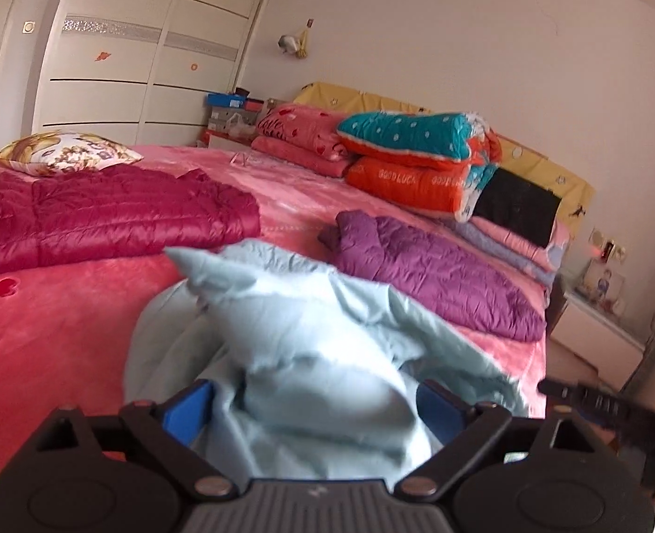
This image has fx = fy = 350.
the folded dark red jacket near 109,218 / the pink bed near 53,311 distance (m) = 0.17
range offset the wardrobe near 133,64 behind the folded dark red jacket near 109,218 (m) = 1.35
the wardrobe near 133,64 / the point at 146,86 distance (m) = 0.21
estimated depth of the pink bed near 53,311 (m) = 0.30
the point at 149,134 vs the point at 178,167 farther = point at 149,134
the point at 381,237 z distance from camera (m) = 0.75
